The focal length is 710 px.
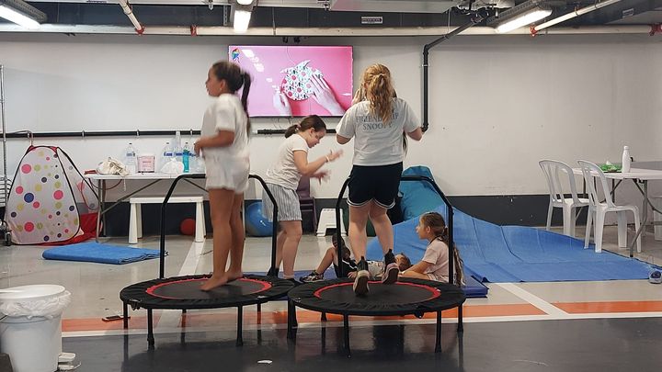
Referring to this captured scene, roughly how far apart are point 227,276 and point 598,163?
275 inches

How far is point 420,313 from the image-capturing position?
12.7ft

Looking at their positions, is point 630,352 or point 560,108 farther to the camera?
point 560,108

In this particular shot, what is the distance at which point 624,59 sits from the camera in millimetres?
9906

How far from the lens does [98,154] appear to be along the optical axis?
9.27 metres

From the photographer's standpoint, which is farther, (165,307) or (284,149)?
(284,149)

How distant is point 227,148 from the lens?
4.23m

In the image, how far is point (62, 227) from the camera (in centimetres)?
854

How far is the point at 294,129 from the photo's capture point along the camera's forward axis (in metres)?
5.41

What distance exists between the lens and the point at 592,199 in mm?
7527

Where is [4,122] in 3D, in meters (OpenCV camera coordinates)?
(-3.99, -0.77, 8.70)

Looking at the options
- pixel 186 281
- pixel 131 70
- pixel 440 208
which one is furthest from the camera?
pixel 131 70

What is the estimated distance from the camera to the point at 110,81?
30.3 ft

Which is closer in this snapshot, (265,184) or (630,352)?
(630,352)

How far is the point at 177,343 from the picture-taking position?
4.17 meters

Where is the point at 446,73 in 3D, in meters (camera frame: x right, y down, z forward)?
(1.58, -1.55, 9.74)

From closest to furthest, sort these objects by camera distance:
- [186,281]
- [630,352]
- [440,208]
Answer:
[630,352]
[186,281]
[440,208]

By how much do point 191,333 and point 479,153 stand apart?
20.8 ft

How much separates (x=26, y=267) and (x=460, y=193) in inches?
221

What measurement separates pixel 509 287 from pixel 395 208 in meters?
3.38

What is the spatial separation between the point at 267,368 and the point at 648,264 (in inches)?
166

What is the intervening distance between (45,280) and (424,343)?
3.66 metres

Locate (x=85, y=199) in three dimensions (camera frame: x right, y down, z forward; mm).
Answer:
(-3146, 176, 9117)
